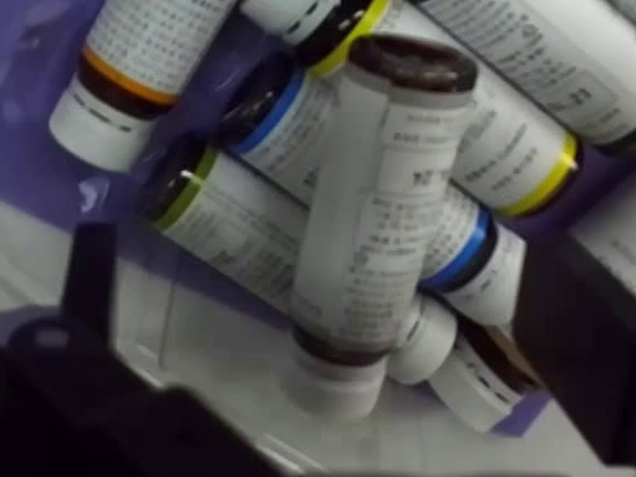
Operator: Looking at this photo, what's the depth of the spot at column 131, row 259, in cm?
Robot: 22.7 centimetres
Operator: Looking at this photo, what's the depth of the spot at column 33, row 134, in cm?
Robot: 21.2 centimetres
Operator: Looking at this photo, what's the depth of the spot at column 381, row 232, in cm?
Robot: 17.5 centimetres
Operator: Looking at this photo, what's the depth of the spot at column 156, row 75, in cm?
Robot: 18.5 centimetres
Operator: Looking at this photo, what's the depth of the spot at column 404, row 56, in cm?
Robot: 16.6 centimetres
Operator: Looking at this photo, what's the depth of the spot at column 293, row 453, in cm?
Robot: 25.4 centimetres
